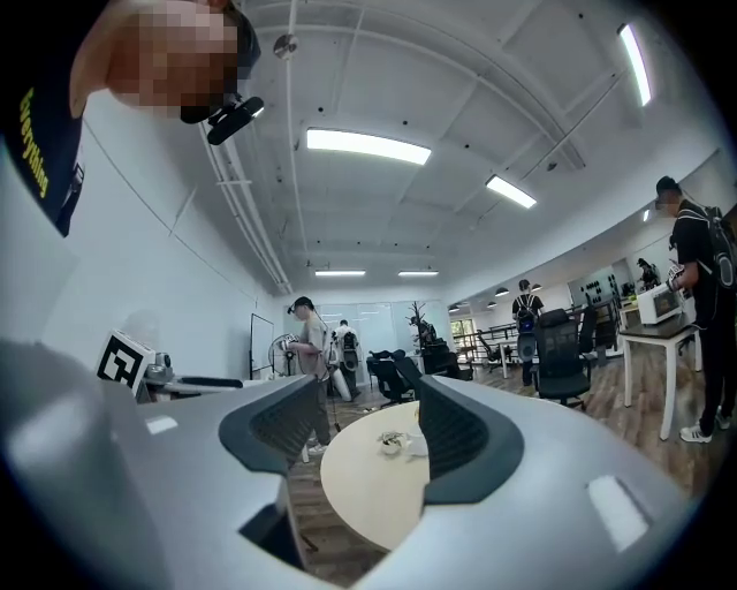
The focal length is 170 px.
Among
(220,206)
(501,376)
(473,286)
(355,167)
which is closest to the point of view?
(220,206)

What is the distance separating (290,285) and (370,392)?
131.73 inches

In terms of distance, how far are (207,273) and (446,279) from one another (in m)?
6.219

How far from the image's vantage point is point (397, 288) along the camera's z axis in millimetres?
5555

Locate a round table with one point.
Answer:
(369, 490)

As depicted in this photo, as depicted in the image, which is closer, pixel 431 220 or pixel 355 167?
pixel 355 167

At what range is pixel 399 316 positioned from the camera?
17.314 ft

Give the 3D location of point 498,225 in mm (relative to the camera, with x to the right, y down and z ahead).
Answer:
(3309, -1730, 3729)

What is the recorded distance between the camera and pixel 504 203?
10.113 ft

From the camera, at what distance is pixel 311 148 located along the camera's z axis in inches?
50.07

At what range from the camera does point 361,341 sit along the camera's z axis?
4.817 m

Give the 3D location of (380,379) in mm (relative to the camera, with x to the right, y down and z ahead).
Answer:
(176, 1341, 2524)

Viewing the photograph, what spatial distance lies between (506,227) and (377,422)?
4.887m

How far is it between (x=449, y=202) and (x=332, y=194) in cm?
236.0

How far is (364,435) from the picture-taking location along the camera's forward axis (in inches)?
26.18

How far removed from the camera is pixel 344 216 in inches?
135.71

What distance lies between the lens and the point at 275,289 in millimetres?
4728

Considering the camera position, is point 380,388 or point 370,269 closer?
point 380,388
